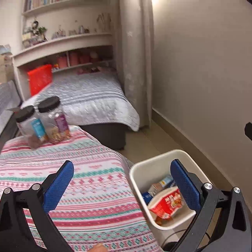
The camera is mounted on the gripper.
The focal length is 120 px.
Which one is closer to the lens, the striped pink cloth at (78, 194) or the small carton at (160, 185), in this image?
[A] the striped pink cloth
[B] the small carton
[A] the striped pink cloth
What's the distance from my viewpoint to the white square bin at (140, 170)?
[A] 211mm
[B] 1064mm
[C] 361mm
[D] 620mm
[C] 361mm
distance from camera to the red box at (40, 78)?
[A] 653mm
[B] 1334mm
[A] 653mm
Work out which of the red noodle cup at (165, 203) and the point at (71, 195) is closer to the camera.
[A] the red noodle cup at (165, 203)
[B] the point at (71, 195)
[B] the point at (71, 195)
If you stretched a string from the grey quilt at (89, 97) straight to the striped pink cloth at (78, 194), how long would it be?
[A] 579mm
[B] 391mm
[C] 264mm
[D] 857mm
[B] 391mm
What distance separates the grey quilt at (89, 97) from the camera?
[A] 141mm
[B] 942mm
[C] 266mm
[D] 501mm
[D] 501mm
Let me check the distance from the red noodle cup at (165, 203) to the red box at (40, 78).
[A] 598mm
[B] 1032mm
[B] 1032mm
